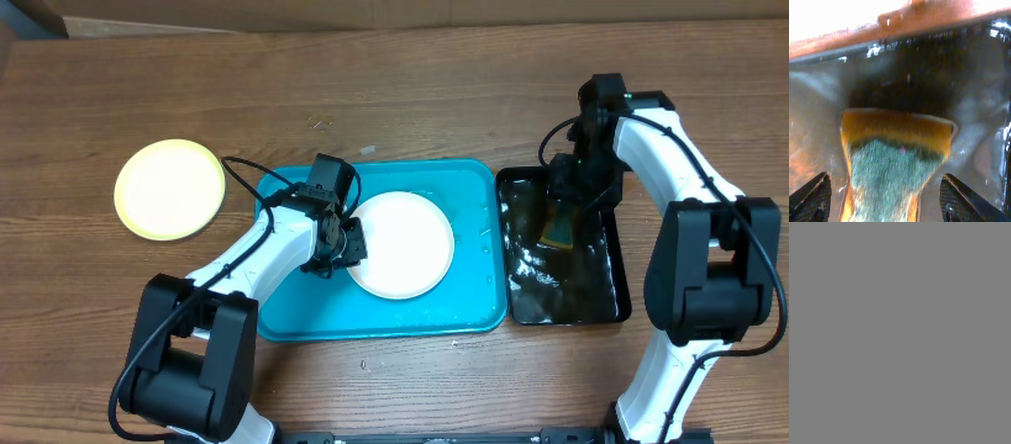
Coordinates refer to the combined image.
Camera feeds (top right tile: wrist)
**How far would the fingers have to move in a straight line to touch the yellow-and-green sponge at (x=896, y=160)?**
Approximately 0.6 in.

